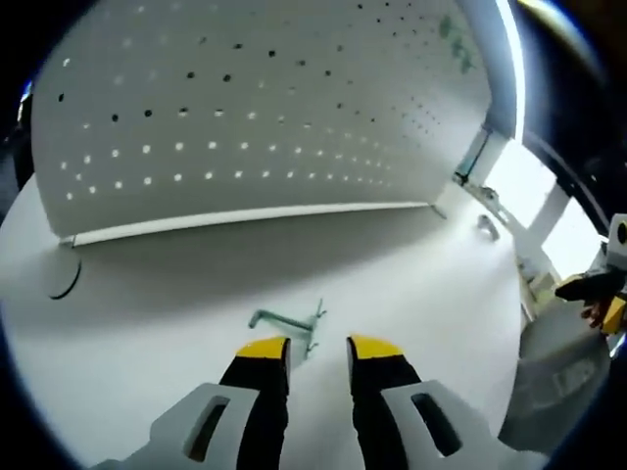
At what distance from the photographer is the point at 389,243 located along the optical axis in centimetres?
26.3

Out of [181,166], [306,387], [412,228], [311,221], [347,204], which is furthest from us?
[412,228]

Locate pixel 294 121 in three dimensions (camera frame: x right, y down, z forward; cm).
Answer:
(-1.8, -9.8, 15.3)

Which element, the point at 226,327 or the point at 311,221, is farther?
the point at 311,221

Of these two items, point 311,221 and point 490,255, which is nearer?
point 311,221

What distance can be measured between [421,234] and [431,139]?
0.166 meters

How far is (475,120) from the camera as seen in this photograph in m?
0.322

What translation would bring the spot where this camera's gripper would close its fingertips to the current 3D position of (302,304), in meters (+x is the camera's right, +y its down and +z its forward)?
(-0.008, -0.002, 0.027)

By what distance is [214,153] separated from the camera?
135 millimetres

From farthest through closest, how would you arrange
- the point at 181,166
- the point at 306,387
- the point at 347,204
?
the point at 347,204
the point at 181,166
the point at 306,387

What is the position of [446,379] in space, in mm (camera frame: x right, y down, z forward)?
(117, 126, 128)

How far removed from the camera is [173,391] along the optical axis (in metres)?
0.071

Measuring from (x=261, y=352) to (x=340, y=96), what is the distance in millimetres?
199

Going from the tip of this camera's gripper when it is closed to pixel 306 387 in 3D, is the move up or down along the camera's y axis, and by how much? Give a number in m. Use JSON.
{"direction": "down", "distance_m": 0.039}

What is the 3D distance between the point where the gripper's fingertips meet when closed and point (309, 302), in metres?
0.031

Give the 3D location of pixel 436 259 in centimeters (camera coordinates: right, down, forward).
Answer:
(18.3, 3.1, 28.0)

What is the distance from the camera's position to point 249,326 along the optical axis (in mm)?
123

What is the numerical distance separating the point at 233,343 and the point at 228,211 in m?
0.119

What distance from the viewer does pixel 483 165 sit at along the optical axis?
327.5 centimetres

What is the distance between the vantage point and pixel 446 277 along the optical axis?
0.832 feet

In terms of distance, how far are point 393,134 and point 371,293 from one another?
19.2 centimetres

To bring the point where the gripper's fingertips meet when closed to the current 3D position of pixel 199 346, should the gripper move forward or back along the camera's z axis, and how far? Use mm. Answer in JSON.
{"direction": "back", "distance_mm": 26}

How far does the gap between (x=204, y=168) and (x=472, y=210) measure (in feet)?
3.775

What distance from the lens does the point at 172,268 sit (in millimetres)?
128

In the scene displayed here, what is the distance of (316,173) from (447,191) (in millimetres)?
916

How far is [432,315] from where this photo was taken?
0.186 meters

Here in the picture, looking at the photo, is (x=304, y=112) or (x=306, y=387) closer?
(x=306, y=387)
